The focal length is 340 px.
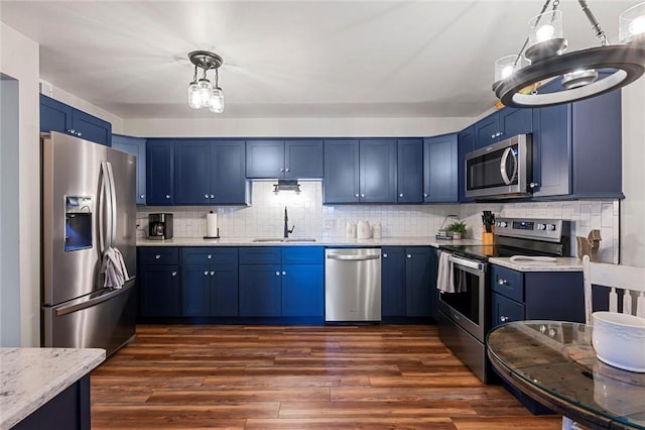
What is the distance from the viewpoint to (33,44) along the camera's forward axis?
2.30 m

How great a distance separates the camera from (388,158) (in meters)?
4.03

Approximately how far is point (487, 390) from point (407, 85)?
8.30 feet

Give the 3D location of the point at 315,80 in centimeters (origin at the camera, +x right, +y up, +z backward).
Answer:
(-6, 118, -300)

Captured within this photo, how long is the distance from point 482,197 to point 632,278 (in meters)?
1.70

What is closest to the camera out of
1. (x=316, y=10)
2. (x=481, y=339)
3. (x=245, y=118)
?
(x=316, y=10)

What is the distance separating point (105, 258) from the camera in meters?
2.69

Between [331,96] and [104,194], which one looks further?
[331,96]

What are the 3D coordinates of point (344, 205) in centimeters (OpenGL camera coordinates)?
(27, 12, -425)

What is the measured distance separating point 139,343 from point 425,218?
342 centimetres

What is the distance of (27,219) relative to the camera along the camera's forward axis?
2205 millimetres

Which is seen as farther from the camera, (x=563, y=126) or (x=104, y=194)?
(x=104, y=194)

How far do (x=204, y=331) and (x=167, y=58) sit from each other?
255cm

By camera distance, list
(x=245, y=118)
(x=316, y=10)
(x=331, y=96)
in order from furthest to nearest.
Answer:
1. (x=245, y=118)
2. (x=331, y=96)
3. (x=316, y=10)

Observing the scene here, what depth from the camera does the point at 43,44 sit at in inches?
92.2

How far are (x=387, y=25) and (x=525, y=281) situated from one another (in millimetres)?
1803

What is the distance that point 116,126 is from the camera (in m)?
4.11

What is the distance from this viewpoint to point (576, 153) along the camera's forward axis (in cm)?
212

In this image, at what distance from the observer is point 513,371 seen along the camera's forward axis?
3.20 ft

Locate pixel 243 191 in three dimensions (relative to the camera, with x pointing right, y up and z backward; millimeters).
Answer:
(-927, 278, -4016)

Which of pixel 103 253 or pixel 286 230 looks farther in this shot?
pixel 286 230

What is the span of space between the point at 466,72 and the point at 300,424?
2.85 metres

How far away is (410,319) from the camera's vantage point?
3754 millimetres
